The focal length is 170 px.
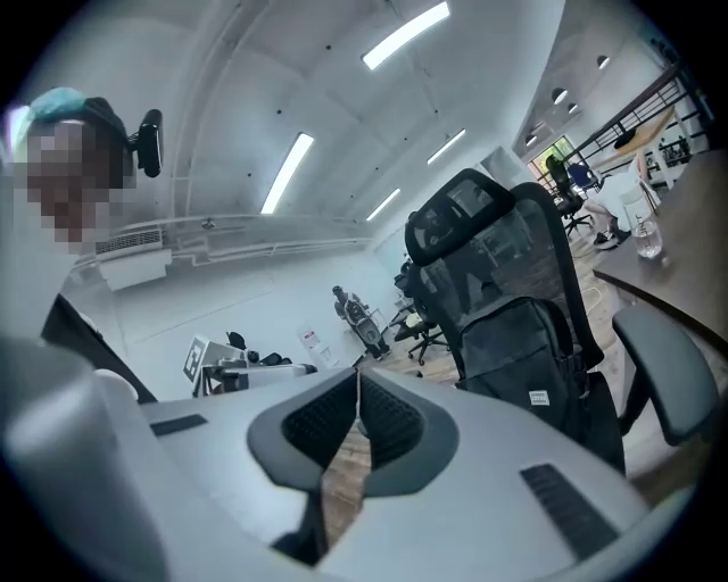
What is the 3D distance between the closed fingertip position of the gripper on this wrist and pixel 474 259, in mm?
530

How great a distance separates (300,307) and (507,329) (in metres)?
3.321

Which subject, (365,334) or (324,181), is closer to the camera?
(365,334)

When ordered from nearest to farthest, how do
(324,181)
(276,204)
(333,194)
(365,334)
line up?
1. (276,204)
2. (365,334)
3. (324,181)
4. (333,194)

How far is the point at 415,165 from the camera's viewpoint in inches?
163.32

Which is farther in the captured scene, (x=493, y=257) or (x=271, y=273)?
(x=271, y=273)

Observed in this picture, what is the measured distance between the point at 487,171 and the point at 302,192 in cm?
486.2

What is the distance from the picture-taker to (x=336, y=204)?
14.446 feet

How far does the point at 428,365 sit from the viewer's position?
1.911 metres

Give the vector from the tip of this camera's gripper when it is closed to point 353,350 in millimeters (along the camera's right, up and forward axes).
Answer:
(-228, -1279, 3370)

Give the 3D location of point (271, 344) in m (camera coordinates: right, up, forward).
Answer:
(-1.505, -0.937, 2.515)

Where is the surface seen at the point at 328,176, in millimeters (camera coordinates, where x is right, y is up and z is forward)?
(-805, 2459, 3412)

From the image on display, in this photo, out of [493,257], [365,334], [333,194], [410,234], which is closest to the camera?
[493,257]

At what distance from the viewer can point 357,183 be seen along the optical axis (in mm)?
4135

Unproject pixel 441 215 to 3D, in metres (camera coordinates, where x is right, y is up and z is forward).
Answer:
(0.250, 0.232, 0.505)

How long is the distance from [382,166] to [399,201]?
1.331m

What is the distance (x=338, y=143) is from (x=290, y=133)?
108.3cm

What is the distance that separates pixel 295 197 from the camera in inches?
134.07

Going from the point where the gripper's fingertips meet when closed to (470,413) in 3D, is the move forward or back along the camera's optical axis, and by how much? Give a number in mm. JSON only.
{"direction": "back", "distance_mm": 55}

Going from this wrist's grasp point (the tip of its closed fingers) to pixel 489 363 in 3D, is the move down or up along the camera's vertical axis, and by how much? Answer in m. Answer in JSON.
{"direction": "down", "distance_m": 0.120}

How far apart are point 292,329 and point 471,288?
9.787ft

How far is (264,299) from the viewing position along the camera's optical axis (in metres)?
2.824

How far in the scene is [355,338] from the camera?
366.1 centimetres

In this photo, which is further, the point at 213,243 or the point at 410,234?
the point at 213,243

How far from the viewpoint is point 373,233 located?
5766 millimetres

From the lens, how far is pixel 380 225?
555.3cm

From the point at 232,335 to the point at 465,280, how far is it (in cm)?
267.6
